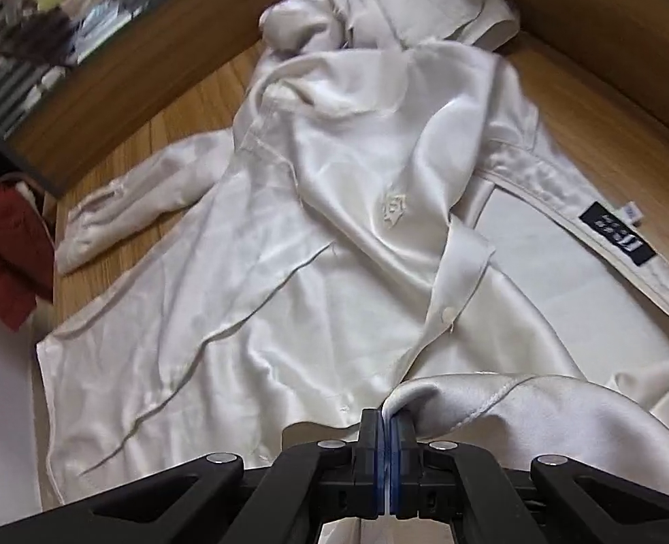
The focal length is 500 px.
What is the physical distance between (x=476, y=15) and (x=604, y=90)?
152 millimetres

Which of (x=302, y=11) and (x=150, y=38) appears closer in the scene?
(x=302, y=11)

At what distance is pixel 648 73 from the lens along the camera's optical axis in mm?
322

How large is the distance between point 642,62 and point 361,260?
10.91 inches

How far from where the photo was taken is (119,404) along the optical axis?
432 millimetres

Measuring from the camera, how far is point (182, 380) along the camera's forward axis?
407 millimetres

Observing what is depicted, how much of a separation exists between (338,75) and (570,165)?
251mm

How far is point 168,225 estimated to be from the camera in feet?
1.764

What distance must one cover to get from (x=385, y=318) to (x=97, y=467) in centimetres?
30.6

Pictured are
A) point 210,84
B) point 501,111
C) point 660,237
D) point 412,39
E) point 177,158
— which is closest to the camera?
point 660,237

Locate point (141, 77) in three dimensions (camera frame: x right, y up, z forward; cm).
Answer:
(-27.2, 27.0, 63.6)

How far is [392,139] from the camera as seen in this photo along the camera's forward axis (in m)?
0.420

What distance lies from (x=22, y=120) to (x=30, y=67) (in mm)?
80

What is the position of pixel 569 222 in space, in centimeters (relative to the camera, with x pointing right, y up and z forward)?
(16.2, 3.6, 32.5)

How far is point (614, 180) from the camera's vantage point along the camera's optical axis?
0.335 meters

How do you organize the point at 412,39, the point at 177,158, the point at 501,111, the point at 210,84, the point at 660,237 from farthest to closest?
the point at 210,84 > the point at 177,158 > the point at 412,39 > the point at 501,111 > the point at 660,237

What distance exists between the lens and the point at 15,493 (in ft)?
4.525

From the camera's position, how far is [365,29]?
479mm

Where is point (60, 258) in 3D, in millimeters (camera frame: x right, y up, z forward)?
(-358, 21, 592)

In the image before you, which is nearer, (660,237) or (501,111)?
(660,237)

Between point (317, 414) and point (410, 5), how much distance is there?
0.410 metres

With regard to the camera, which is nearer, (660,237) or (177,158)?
(660,237)

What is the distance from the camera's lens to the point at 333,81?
485 mm
